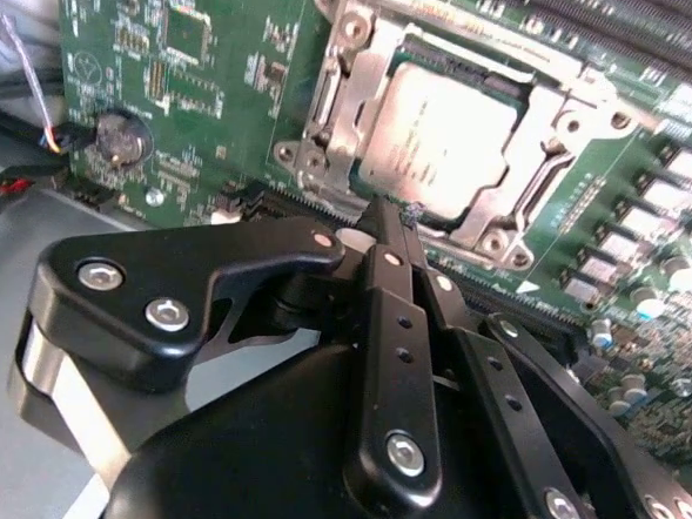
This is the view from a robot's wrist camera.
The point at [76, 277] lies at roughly 0.07 m from the camera.
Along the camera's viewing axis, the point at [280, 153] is 0.17 m out.
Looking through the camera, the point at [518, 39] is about 0.13 m away.
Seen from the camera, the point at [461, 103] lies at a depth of 0.14 m.
